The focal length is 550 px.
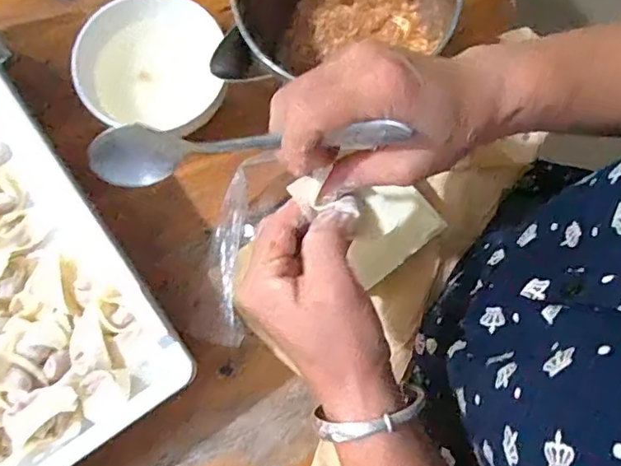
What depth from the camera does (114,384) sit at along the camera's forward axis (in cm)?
36.8

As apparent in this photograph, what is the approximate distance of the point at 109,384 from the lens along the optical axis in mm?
368

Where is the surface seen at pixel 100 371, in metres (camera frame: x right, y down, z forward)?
(-0.142, 0.095, 0.374)

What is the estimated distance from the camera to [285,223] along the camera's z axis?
29.5 cm

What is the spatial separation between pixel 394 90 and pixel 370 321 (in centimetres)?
10.6

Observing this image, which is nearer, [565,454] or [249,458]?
[565,454]

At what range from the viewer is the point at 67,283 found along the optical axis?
0.419 m

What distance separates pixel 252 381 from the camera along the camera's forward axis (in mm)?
427

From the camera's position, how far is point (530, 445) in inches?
8.36

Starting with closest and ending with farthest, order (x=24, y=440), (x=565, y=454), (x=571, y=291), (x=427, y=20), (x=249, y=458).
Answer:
(x=565, y=454) < (x=571, y=291) < (x=24, y=440) < (x=249, y=458) < (x=427, y=20)

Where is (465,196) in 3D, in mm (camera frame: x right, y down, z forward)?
(124, -29, 435)

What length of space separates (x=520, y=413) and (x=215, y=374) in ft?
0.860

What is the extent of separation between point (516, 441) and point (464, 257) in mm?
204

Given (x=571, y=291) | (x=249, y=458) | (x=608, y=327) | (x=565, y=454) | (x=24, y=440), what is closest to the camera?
(x=565, y=454)

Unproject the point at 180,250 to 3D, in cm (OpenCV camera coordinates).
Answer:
(-10.6, 1.5, 45.1)

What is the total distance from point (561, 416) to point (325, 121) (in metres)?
0.152

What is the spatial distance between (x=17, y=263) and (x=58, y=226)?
44 millimetres

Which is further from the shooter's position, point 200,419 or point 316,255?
point 200,419

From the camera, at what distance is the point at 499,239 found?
38.0 centimetres

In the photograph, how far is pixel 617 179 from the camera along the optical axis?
0.857 feet

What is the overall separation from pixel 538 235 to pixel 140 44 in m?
0.349

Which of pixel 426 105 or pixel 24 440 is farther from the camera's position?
pixel 24 440

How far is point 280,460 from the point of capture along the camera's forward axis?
40.5 centimetres
